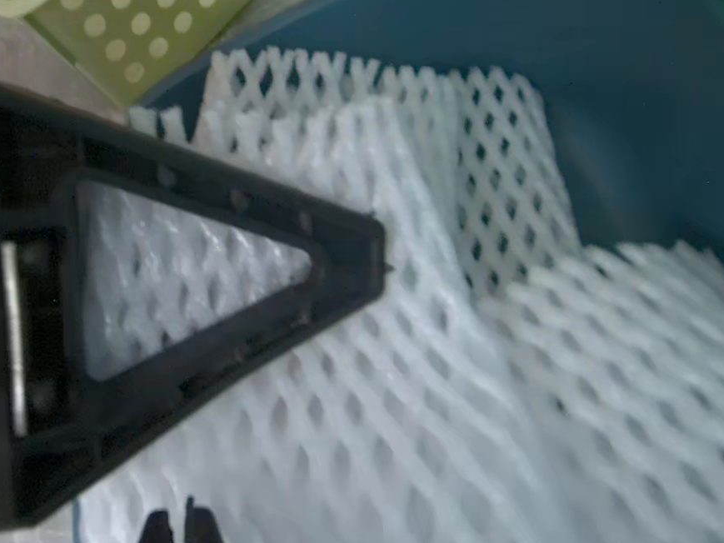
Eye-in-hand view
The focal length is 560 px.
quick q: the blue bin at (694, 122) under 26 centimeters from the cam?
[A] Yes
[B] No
[A] Yes

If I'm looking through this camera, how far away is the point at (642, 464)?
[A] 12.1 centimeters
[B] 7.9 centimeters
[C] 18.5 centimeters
[A] 12.1 centimeters

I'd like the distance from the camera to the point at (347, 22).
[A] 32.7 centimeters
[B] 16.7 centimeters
[B] 16.7 centimeters

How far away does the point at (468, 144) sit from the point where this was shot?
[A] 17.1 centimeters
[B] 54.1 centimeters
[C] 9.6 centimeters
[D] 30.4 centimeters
[A] 17.1 centimeters

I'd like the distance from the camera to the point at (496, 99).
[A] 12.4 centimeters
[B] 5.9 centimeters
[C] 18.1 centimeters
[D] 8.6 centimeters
[C] 18.1 centimeters

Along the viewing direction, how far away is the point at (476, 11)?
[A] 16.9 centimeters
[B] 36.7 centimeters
[A] 16.9 centimeters

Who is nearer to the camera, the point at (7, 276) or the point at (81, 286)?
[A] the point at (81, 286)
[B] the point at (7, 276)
[B] the point at (7, 276)

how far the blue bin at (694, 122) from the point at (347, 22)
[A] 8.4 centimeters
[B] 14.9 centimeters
[A] 8.4 centimeters

